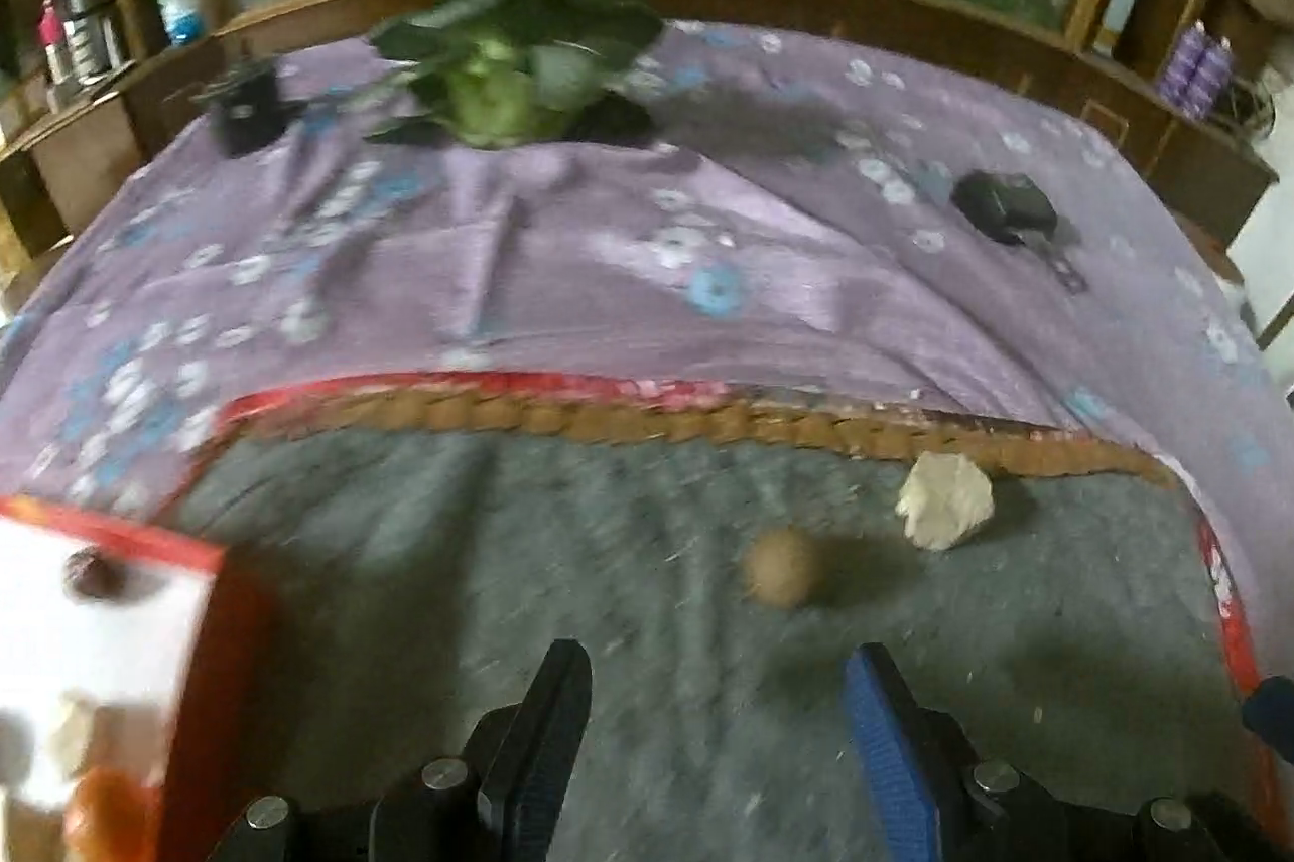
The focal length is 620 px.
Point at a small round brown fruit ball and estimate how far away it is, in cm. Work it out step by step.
Pixel: (782, 559)
Endpoints: (774, 530), (790, 608)
Size in pixels = √((790 - 774)² + (608 - 530)²) = 80 px
True size ≈ 2.1 cm
Distance = focal length × true size / size in pixels = 620 × 2.1 / 80 = 16.3 cm
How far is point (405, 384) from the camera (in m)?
0.184
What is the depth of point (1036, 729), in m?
0.158
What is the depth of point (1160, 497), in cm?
19.4
